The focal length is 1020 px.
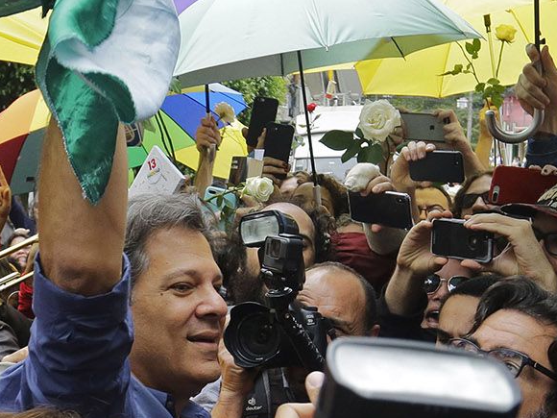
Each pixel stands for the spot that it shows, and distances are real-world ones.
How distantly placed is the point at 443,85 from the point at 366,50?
5.87ft

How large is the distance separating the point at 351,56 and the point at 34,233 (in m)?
2.31

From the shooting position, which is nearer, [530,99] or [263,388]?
[263,388]

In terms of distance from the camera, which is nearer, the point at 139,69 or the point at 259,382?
the point at 139,69

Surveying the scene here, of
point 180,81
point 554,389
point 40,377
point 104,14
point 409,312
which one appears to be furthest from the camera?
point 180,81

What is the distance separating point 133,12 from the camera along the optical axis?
5.04ft

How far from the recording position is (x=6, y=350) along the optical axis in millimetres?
4161

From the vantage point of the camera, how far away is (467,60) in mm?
7321

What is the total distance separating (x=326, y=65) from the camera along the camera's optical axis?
6523 mm

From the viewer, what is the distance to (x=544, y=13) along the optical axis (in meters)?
6.64

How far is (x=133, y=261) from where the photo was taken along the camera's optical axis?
2464 mm

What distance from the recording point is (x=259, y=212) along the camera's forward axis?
10.3ft

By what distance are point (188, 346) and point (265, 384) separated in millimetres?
768

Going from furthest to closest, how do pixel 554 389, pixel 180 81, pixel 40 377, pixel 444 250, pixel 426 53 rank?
pixel 426 53 > pixel 180 81 > pixel 444 250 > pixel 554 389 > pixel 40 377

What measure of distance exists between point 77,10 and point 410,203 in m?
3.07

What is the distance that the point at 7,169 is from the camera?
6991mm

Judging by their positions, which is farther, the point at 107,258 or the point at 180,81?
the point at 180,81

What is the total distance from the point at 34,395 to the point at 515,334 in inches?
56.4

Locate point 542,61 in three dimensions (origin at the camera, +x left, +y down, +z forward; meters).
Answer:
(-1.02, -0.57, 4.13)

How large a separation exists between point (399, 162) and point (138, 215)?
2.46 metres

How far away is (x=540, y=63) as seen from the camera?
160 inches

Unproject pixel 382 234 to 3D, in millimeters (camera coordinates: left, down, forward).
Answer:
(-487, 123, 4900)

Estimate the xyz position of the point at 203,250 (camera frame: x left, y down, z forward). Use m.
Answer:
(0.18, 0.10, 2.50)
